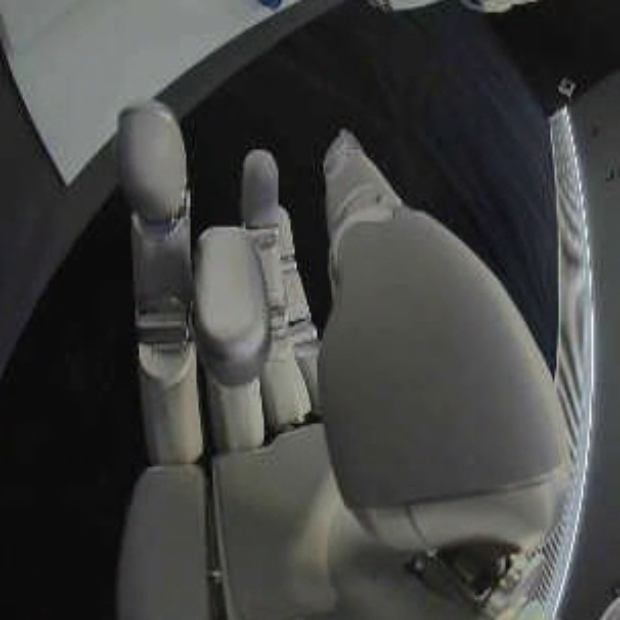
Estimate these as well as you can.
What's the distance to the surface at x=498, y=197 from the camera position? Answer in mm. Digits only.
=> 1114
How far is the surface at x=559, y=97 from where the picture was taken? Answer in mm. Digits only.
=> 1606
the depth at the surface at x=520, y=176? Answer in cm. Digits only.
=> 127.8
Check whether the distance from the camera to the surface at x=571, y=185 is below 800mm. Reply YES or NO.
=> NO
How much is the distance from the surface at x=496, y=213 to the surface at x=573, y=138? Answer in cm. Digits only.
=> 176.1
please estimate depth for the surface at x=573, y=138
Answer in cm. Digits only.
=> 153.6
